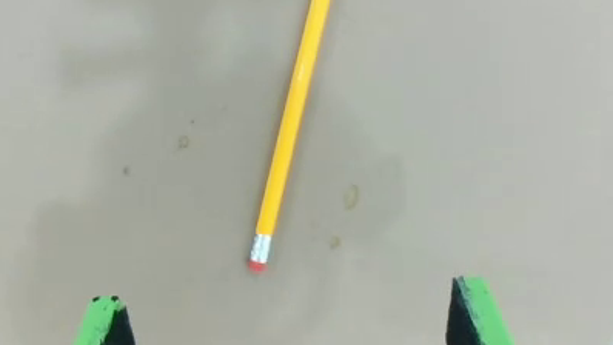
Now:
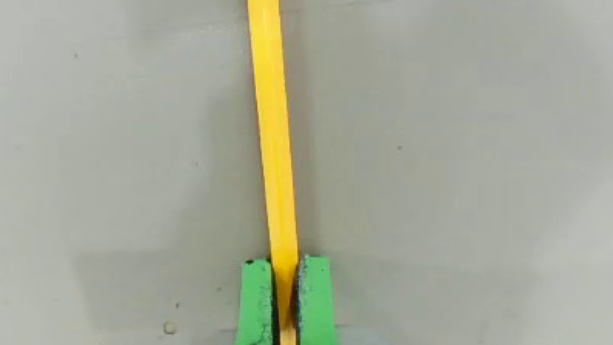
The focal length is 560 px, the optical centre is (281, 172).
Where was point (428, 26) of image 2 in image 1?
out of view
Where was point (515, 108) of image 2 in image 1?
out of view
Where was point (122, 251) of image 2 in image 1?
[162, 72]
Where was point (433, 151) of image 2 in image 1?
[364, 16]
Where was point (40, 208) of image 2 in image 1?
[108, 37]
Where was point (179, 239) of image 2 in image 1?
[204, 63]
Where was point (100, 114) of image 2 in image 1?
out of view
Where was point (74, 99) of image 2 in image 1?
out of view
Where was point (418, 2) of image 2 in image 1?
out of view
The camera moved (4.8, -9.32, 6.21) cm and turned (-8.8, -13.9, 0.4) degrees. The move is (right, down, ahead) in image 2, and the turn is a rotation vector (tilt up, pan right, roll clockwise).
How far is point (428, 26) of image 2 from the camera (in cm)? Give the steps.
Same point in image 1: out of view, so can't triangulate
Depth ≈ 12.4 cm
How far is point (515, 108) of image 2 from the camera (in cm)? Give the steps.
Same point in image 1: out of view, so can't triangulate
Depth ≈ 13.2 cm
